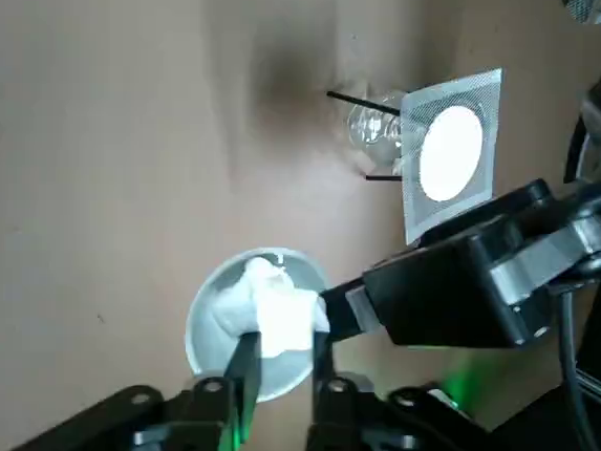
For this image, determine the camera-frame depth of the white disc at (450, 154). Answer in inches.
13.0 in, roughly.
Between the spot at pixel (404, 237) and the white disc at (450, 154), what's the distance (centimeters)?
Just about 20.7 cm.
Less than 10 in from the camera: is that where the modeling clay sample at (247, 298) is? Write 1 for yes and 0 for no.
1
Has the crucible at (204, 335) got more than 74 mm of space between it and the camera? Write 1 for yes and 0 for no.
1
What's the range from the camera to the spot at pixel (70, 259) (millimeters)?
Around 332 mm.
